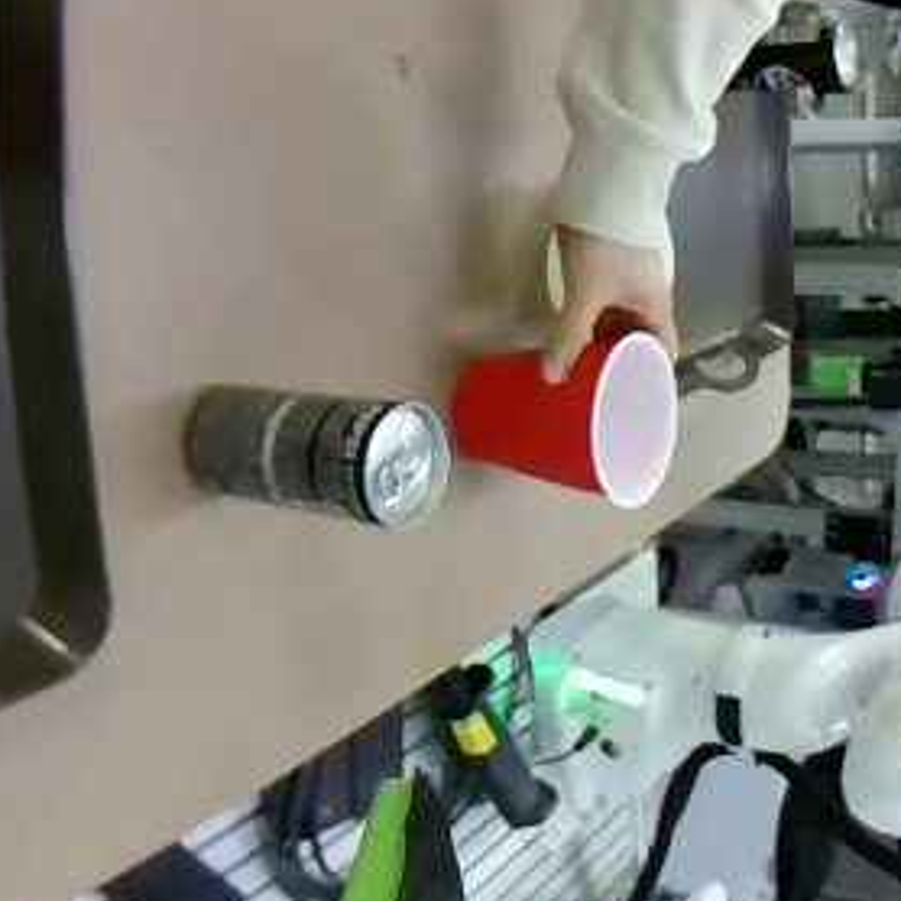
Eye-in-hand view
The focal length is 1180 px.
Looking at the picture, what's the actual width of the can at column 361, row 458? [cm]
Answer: Best guess: 5.1 centimetres.
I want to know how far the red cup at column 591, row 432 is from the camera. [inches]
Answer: That's 27.5 inches.
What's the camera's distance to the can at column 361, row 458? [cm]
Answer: Close to 49.9 centimetres.
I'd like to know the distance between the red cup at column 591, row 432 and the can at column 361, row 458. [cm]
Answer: roughly 22.1 centimetres
